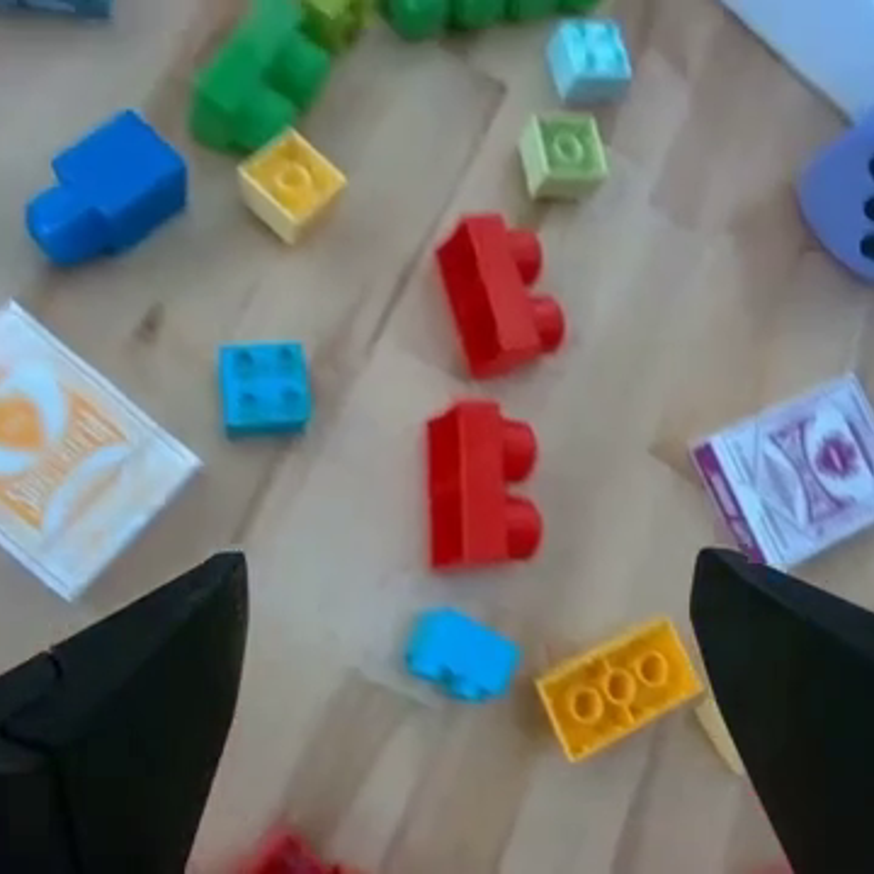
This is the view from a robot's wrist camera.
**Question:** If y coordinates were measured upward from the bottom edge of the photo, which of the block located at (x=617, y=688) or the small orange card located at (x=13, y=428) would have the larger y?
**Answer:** The small orange card

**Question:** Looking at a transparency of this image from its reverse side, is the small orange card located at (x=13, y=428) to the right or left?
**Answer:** Right

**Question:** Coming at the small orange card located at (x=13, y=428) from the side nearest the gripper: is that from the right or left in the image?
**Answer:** Right

